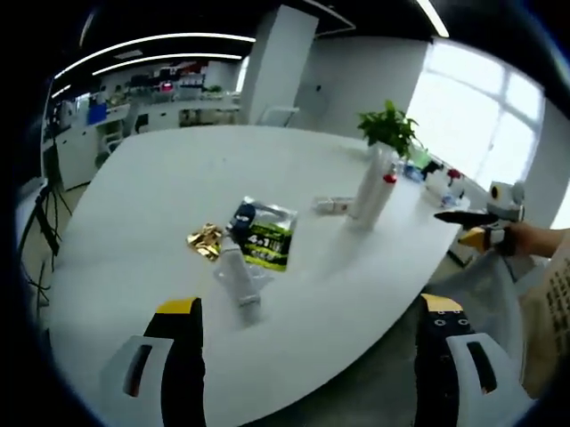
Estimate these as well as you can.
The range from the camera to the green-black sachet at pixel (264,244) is 12 in.
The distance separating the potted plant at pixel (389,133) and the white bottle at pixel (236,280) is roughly 39 in.
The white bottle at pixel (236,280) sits 8 in from the camera.
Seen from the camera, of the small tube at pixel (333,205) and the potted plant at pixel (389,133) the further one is the potted plant.
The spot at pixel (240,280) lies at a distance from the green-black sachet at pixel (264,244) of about 4 in.
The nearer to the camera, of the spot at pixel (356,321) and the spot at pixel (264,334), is the spot at pixel (264,334).
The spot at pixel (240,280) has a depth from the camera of 8 in.
